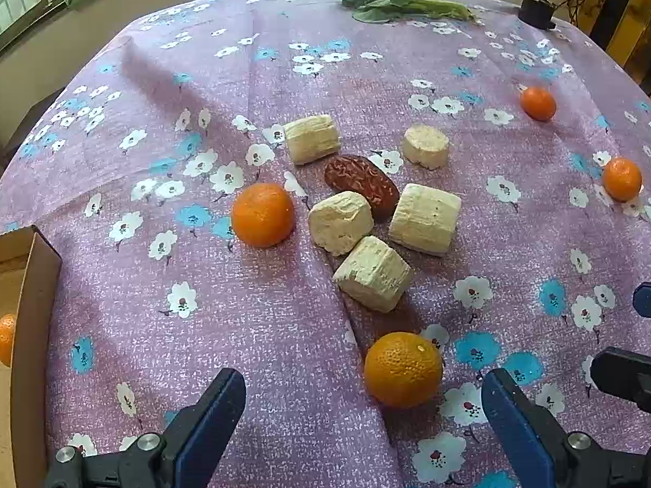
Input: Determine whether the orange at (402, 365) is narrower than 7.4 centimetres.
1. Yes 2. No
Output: 1
